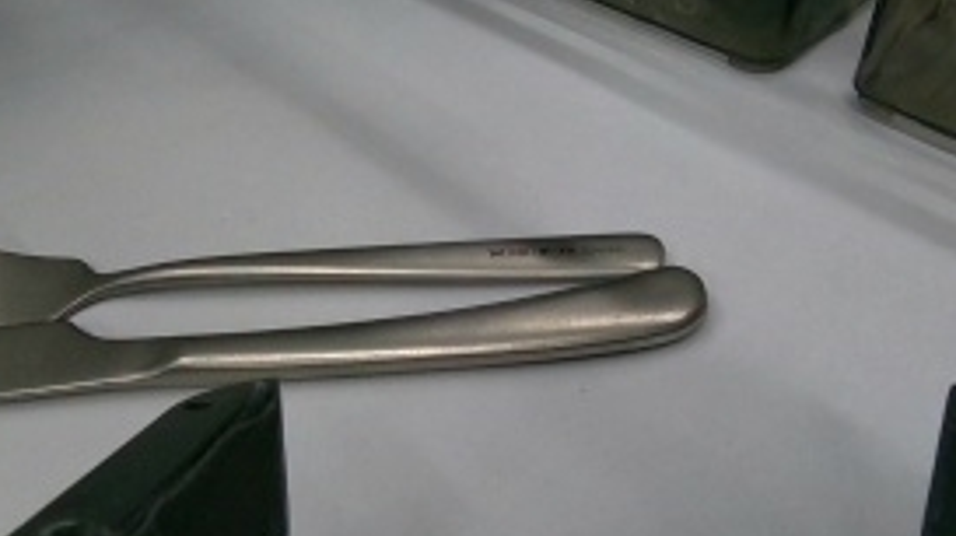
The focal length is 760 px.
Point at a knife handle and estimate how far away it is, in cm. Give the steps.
Pixel: (625, 313)
Edge pixels: (151, 379), (706, 301)
Apparent span = √((706 - 151)² + (379 - 301)²) = 560 px
Actual span ≈ 11.3 cm
Distance from the camera = focal length × actual span / apparent span = 760 × 11.3 / 560 = 15.3 cm
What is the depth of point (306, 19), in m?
0.25
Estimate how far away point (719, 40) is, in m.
0.21
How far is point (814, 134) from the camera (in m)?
0.19
